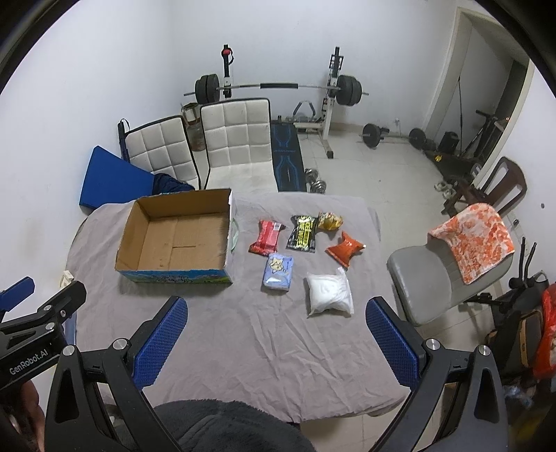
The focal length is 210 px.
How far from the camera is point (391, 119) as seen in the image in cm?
220.2

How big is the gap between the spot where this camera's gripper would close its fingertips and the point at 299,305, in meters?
0.458

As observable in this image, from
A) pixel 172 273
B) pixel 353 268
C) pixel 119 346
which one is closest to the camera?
pixel 119 346

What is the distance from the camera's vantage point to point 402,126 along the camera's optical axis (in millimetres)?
2268

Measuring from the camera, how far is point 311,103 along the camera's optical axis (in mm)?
2007

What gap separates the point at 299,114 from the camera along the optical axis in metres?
2.151

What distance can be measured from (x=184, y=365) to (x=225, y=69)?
2117 millimetres

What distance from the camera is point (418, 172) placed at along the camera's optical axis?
2071 millimetres

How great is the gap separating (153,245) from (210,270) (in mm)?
297

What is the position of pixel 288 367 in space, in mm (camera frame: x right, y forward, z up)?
(34, 467, -326)

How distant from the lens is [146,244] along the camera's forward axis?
0.644 m

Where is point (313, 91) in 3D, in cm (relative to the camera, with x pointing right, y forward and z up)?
(40.7, 190.2, 156.2)

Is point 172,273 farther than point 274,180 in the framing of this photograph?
No

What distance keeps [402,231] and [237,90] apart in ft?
6.822

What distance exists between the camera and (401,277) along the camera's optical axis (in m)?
0.911

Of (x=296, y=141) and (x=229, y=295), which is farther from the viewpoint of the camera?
(x=296, y=141)

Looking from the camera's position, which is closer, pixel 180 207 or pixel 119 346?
pixel 119 346

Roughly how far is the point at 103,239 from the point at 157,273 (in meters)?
0.381

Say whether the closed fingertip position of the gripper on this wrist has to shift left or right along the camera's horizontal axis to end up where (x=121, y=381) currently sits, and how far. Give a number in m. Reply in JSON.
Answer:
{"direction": "left", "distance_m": 0.054}

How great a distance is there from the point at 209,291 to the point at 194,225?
241mm

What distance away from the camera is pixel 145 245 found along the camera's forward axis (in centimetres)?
64.2

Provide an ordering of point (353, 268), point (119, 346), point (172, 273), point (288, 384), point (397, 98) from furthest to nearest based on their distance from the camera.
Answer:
point (397, 98), point (353, 268), point (172, 273), point (288, 384), point (119, 346)

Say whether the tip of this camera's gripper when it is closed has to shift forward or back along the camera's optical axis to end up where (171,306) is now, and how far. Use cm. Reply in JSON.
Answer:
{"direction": "back", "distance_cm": 2.8}

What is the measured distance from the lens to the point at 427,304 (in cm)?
83.3

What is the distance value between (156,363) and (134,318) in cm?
60.2

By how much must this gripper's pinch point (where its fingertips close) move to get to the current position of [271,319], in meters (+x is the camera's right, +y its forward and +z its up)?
(-0.012, 0.407, -0.179)

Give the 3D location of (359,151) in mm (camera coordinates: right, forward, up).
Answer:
(964, 2186, 979)
